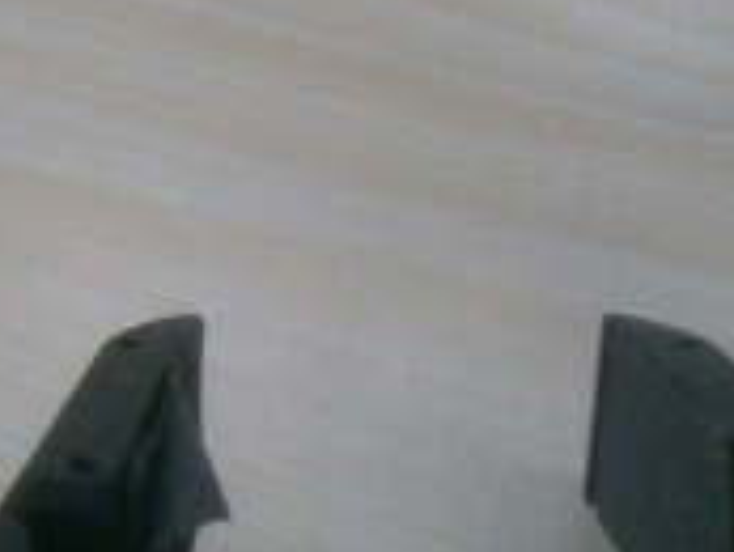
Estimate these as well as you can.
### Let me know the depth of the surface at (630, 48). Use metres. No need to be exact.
0.16 m

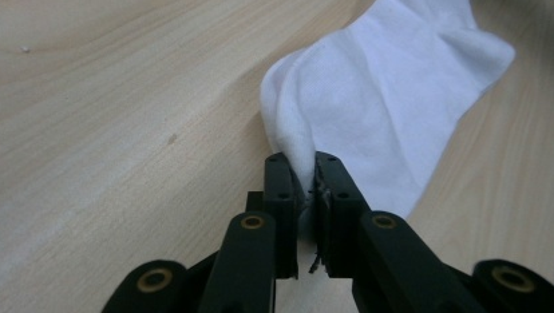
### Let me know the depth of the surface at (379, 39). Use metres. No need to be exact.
0.17 m

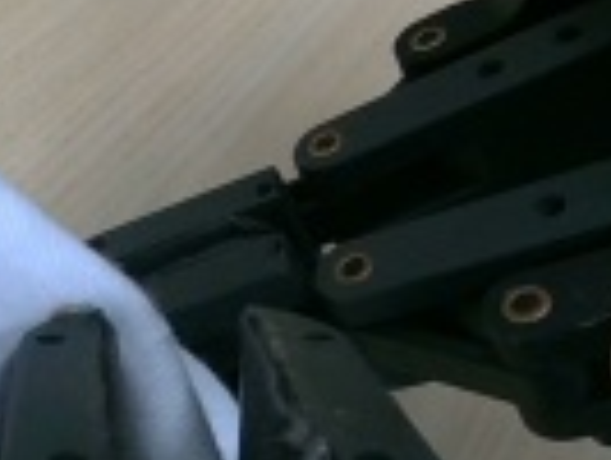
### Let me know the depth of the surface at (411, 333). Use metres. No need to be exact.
0.13 m

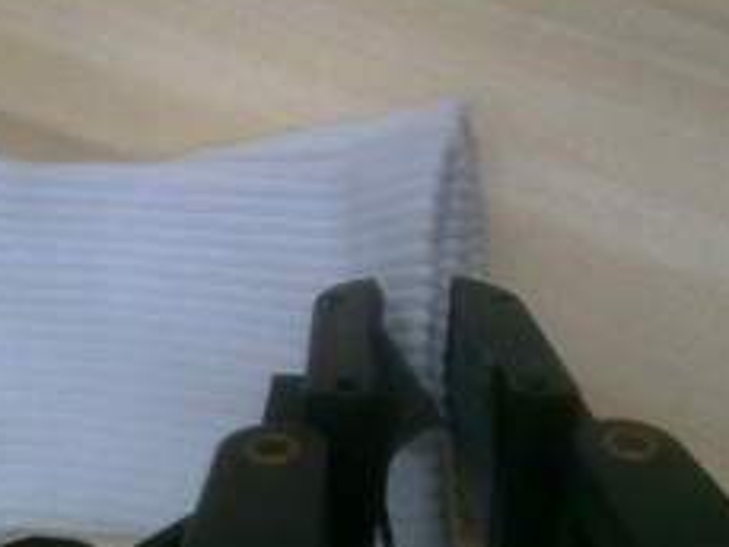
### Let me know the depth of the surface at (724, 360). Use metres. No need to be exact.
0.12 m

